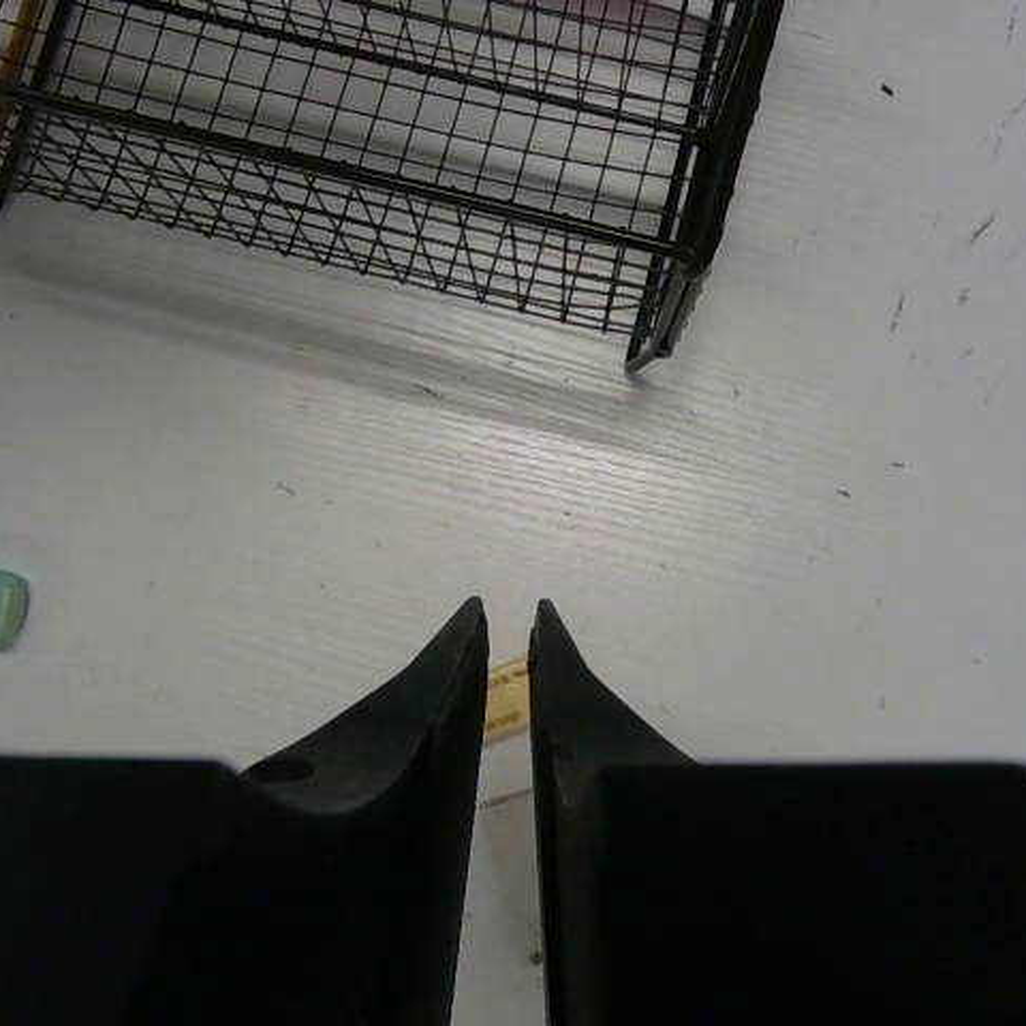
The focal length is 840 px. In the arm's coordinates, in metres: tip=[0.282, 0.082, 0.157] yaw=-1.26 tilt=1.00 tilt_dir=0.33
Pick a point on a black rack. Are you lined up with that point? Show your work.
Black rack: at (522, 154)
Where the gripper would land if lowered straight down: (538, 620)
Gap right in the picture: about -0.008 m
Gap up in the picture: about 0.169 m
Picture right, in the arm's axes = (cos(yaw), sin(yaw)) = (cos(-1.26), sin(-1.26)) = (0.306, -0.952)
Picture up, in the arm's axes = (-sin(yaw), cos(yaw)) = (0.952, 0.306)
Move = gap right * picture right + gap up * picture up = -0.008 * (0.306, -0.952) + 0.169 * (0.952, 0.306) = (0.158, 0.059) m
Goal = tip + move = (0.282, 0.082) + (0.158, 0.059) = (0.440, 0.141) m
Distance to move = sqrt(0.158^2 + 0.059^2) = 0.169 m
Lined up (within 0.02 m)? 0.169 >= 0.02, so no
